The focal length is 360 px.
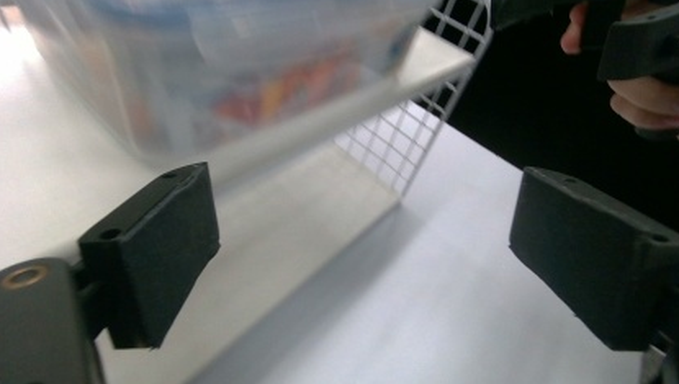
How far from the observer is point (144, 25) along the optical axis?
0.10m

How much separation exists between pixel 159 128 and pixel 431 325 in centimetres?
31.0

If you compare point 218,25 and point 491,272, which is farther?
point 491,272

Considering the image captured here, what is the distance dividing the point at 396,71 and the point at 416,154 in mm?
312

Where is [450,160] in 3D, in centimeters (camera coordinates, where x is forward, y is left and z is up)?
(54.7, -17.2, 4.8)

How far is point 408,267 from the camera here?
39.2 centimetres

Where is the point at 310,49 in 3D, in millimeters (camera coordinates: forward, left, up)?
(159, 13, 64)

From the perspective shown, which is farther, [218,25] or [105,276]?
[218,25]

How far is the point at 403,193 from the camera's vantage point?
44.9 cm

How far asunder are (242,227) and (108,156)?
21.8 cm

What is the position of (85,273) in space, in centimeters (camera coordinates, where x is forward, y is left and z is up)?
(6.6, 4.7, -1.5)

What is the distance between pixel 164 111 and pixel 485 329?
0.36 meters

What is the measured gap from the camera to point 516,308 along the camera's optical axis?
0.39 meters

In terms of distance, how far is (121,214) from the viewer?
0.239ft

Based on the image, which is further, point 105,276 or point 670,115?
point 670,115

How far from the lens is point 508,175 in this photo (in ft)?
1.82

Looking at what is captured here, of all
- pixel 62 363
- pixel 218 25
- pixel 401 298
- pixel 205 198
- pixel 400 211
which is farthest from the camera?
pixel 400 211

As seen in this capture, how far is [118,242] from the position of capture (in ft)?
0.21

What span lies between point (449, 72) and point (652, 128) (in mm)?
146

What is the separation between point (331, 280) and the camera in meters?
0.36

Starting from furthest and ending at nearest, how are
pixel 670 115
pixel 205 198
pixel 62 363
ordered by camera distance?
pixel 670 115 → pixel 205 198 → pixel 62 363

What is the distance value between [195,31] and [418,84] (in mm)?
170

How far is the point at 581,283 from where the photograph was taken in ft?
0.26
